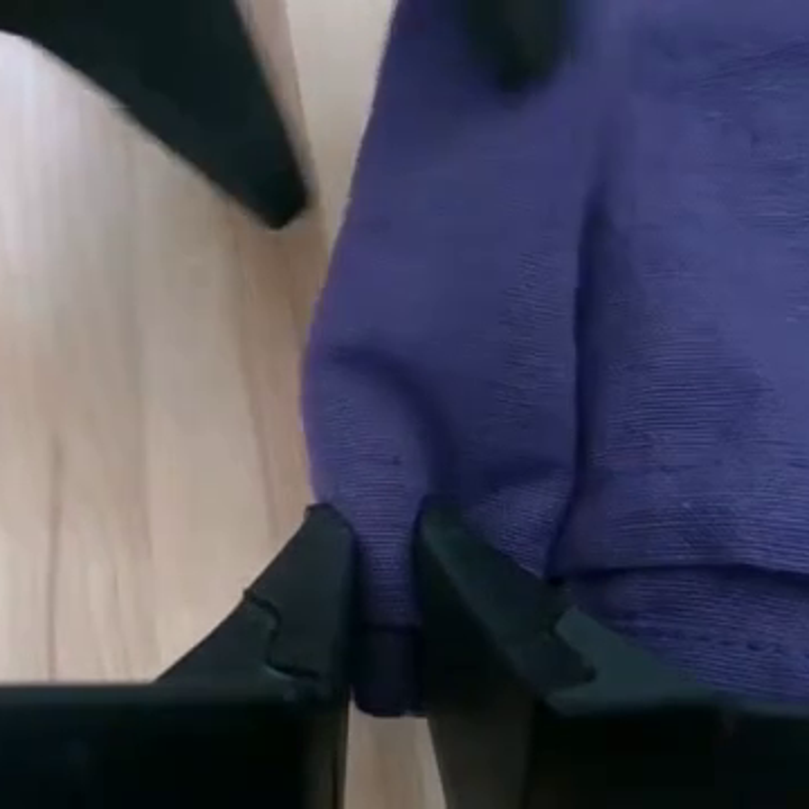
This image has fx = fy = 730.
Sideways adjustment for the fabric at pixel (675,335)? right 4.4 centimeters
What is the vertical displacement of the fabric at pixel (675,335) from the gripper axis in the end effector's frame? up 2.6 centimeters
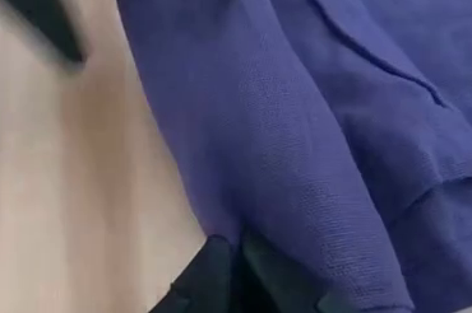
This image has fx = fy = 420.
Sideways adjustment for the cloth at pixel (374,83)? right 4.1 centimeters
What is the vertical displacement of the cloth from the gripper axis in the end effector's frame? up 4.0 centimeters
